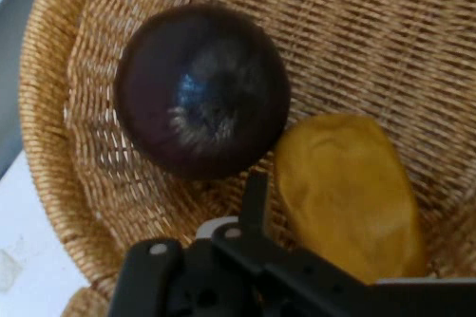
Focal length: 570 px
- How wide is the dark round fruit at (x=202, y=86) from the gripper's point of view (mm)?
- ~76 mm
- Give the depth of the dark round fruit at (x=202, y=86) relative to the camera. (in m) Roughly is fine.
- ~0.24 m
